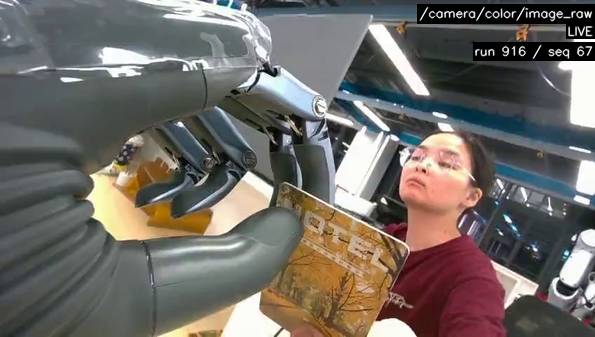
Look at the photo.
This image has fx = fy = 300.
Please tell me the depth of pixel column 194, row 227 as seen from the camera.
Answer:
about 770 millimetres
